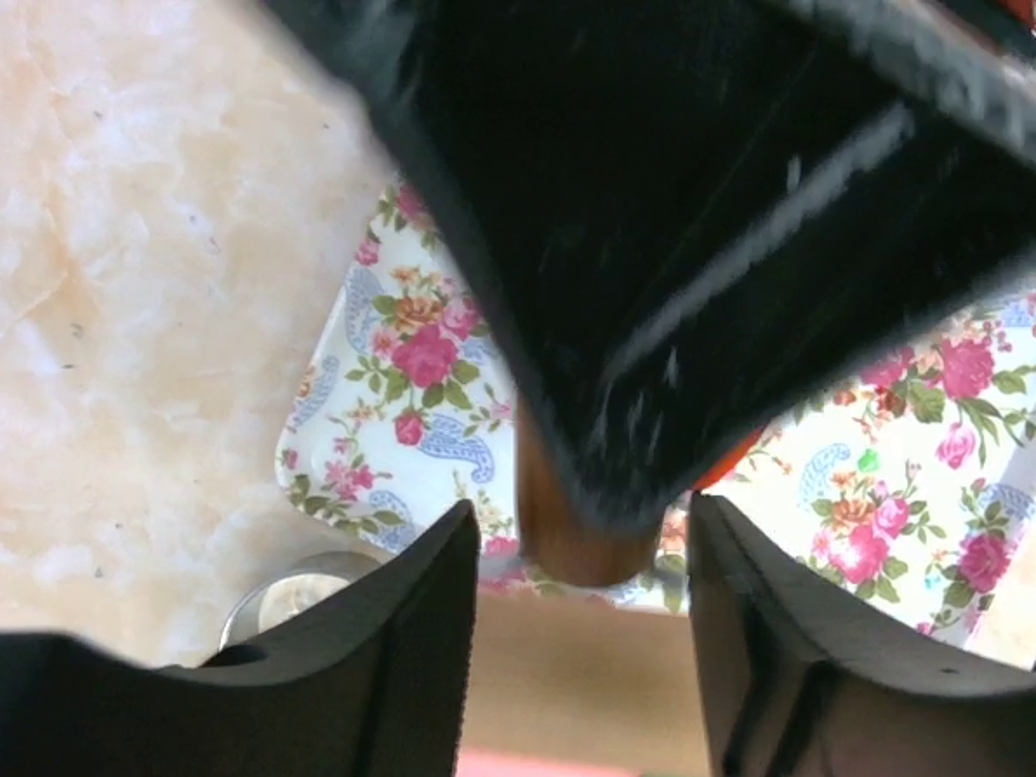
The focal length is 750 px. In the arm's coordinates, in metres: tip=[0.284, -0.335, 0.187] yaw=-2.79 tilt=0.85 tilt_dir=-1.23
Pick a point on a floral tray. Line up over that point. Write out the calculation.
Floral tray: at (885, 478)
Spot straight below the gripper: (592, 514)
Gap right in the image: about 0.128 m
Gap up in the image: about -0.010 m (measured in the arm's xy plane; from this camera angle, the point appears above the landing spot)
Image right, in the arm's axes = (cos(yaw), sin(yaw)) = (cos(-2.79), sin(-2.79)) = (-0.939, -0.344)
Image up, in the arm's axes = (-sin(yaw), cos(yaw)) = (0.344, -0.939)
Move = gap right * image right + gap up * image up = 0.128 * (-0.939, -0.344) + (-0.010) * (0.344, -0.939) = (-0.124, -0.035) m
Target = tip + move = (0.284, -0.335) + (-0.124, -0.035) = (0.160, -0.370) m
Length of the move = sqrt((-0.124)^2 + (-0.035)^2) = 0.129 m
Already lined up (within 0.02 m)? 0.129 >= 0.02, so no
